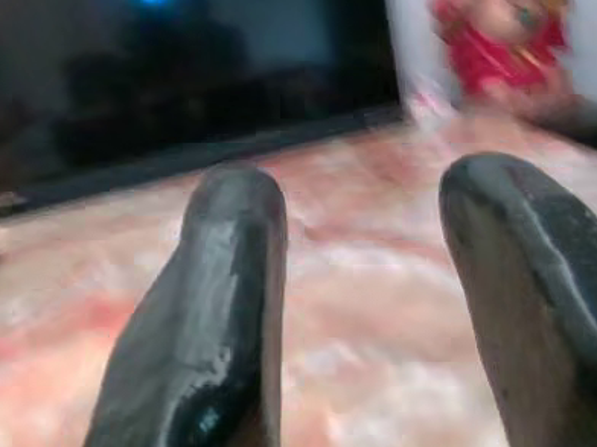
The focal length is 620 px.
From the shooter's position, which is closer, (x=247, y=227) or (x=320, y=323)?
(x=247, y=227)

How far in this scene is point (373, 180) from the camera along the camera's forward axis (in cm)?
79.9

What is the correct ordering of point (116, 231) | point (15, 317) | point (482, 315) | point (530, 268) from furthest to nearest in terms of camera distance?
point (116, 231) > point (15, 317) > point (482, 315) > point (530, 268)

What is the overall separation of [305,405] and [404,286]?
0.523 ft

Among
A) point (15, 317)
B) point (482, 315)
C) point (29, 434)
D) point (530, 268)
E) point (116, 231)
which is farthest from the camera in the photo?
point (116, 231)

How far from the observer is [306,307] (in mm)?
491

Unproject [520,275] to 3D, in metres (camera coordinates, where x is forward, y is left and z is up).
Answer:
(0.072, -0.026, -0.006)

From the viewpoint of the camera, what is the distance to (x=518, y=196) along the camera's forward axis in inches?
3.07

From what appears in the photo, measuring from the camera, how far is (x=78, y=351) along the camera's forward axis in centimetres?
49.8

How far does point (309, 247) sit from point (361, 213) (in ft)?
0.309

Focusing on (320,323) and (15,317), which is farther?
(15,317)

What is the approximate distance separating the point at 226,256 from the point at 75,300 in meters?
0.580

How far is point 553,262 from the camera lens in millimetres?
66

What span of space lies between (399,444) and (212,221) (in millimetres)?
280

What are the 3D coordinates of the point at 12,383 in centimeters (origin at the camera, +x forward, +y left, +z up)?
(47.0, 21.8, -12.2)

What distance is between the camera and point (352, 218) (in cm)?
67.1

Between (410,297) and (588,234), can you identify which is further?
(410,297)

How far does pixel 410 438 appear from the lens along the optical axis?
1.063ft

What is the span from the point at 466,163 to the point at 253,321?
0.048 m

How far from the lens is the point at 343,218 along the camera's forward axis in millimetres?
676

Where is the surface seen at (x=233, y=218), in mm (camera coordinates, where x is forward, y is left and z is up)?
(75, 8, 1)

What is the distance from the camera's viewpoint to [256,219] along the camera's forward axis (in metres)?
0.076

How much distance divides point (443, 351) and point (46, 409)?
27.3 centimetres
